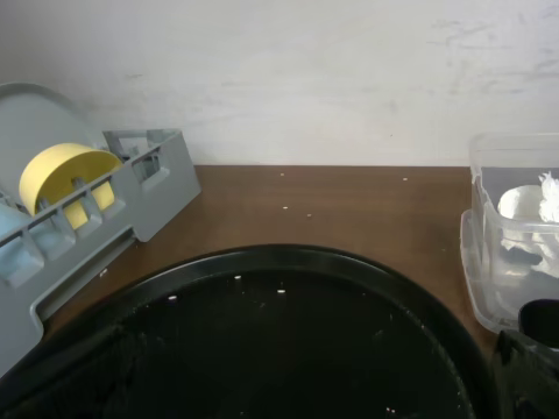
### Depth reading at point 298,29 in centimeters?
55.6 cm.

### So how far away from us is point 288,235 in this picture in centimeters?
46.8 cm.

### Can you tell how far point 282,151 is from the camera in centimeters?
66.7 cm.

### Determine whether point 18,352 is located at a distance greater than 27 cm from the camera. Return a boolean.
True

